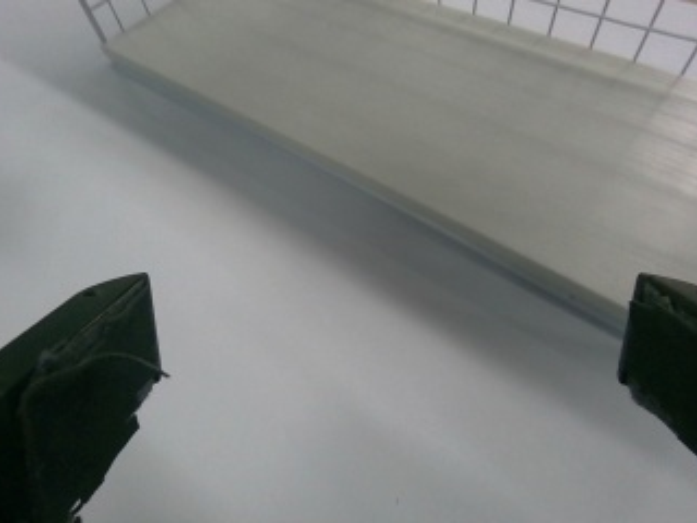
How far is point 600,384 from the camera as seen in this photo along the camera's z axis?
0.182m

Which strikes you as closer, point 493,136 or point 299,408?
point 299,408

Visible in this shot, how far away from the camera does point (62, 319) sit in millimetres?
69

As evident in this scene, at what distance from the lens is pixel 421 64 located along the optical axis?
278 mm

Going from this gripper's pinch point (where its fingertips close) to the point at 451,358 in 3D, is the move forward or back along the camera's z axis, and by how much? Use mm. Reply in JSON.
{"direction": "forward", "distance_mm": 82}

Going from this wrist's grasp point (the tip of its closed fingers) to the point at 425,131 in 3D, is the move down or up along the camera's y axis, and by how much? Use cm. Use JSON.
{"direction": "up", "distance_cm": 7.4}

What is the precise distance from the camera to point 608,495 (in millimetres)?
162

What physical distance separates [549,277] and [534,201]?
1.49 inches

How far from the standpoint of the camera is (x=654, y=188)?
21.2cm

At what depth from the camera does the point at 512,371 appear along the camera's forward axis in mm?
188

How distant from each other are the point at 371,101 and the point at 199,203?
0.110 m

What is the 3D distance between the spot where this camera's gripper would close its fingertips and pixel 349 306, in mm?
100

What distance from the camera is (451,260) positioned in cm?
21.9

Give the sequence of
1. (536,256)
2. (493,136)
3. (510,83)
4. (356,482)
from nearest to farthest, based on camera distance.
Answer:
(356,482) < (536,256) < (493,136) < (510,83)

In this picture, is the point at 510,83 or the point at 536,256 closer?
the point at 536,256

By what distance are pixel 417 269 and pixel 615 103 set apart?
13.9 cm

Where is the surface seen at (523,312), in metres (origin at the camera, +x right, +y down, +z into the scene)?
(0.074, 0.022, 0.201)

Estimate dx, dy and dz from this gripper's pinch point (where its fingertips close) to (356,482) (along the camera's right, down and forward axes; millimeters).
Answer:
(-5, 74, 60)

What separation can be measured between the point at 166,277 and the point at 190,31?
19.2 centimetres

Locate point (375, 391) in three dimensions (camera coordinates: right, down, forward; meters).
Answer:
(0.011, 0.052, 0.190)

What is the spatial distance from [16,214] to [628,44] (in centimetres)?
38.1

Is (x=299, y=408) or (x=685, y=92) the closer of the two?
(x=299, y=408)

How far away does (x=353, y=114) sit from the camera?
0.259m

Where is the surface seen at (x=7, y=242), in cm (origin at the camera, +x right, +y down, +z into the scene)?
(-18.4, -1.0, 25.2)

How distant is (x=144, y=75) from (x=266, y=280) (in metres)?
0.184

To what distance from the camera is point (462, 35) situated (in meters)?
0.290

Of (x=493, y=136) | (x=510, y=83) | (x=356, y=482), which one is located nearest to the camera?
(x=356, y=482)
